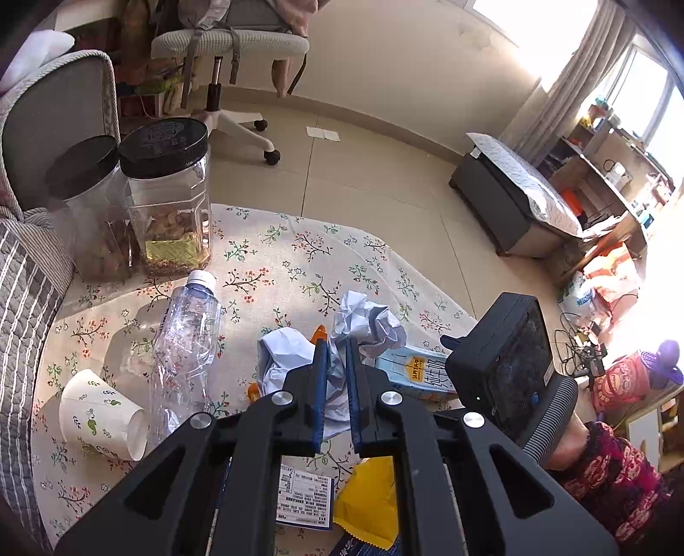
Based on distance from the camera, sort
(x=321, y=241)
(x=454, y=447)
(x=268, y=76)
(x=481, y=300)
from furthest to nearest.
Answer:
(x=268, y=76) > (x=481, y=300) > (x=321, y=241) > (x=454, y=447)

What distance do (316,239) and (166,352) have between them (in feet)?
0.824

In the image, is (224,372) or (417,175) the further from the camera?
(417,175)

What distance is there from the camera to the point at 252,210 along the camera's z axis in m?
0.370

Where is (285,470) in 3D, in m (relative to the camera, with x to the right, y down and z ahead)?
(-0.043, 0.156, 0.176)

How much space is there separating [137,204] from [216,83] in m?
0.831

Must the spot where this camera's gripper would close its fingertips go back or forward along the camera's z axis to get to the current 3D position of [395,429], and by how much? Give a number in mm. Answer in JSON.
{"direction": "back", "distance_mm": 62}

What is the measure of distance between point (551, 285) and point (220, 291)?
1.609m

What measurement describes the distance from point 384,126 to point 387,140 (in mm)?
110

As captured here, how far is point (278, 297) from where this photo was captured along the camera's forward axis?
303 millimetres

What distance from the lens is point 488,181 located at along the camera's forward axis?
3.439ft

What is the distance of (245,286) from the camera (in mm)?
297

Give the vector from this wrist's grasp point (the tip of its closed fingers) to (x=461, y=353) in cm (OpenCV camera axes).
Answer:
(7.3, 0.6, 0.7)

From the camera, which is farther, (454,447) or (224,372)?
(224,372)

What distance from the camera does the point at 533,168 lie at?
1.113 m

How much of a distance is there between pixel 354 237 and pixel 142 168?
0.307 meters

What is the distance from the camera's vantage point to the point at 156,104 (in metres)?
0.880

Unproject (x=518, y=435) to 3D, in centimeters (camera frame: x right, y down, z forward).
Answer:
(11.7, 9.9, 11.9)

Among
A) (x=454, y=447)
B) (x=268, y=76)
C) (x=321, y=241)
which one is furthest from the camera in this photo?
(x=268, y=76)

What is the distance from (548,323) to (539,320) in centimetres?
115.7

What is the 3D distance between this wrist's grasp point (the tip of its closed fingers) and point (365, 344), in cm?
1.7

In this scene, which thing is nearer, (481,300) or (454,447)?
(454,447)

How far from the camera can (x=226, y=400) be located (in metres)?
0.221

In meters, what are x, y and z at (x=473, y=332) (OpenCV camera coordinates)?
(0.085, 0.031, 0.148)

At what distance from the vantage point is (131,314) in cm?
22.8

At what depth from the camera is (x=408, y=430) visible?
6.2cm

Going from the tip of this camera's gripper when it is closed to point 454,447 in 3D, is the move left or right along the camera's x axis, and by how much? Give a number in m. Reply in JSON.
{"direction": "right", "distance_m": 0.036}
